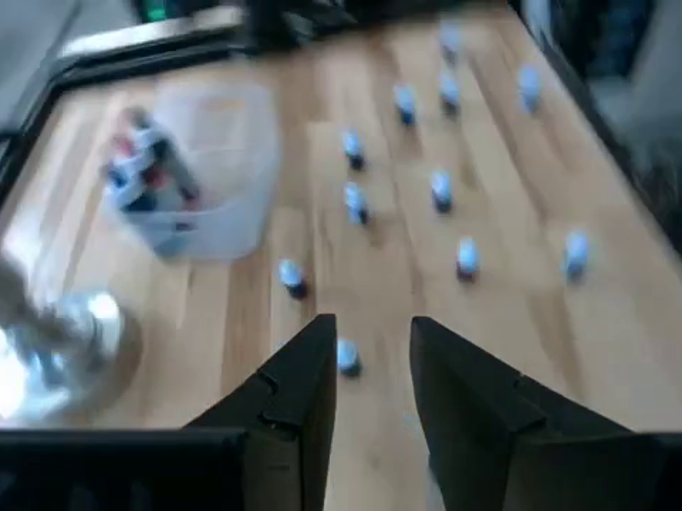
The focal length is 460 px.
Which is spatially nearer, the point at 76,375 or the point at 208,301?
the point at 76,375

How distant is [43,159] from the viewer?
65.0 centimetres

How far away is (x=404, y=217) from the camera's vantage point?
484 millimetres

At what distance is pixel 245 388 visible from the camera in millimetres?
69

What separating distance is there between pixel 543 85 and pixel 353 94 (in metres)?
0.245

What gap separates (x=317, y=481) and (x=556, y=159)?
20.02 inches

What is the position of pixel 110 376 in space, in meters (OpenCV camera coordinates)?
(-0.202, 0.106, 0.397)

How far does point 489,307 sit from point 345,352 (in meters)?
0.138

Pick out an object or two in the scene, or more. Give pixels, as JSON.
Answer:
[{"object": "bottle", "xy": [345, 354]}]

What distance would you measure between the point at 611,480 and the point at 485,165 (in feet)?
1.655

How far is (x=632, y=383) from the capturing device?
35.0 centimetres

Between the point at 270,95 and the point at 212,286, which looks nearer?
the point at 212,286

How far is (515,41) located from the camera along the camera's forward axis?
0.652 meters

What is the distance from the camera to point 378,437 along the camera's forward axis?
0.355m

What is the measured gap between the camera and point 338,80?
659 millimetres

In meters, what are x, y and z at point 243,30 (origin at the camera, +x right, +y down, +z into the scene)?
(-0.159, -0.368, 0.750)

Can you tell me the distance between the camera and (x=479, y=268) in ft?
1.419

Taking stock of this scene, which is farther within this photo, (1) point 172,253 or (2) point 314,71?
(2) point 314,71
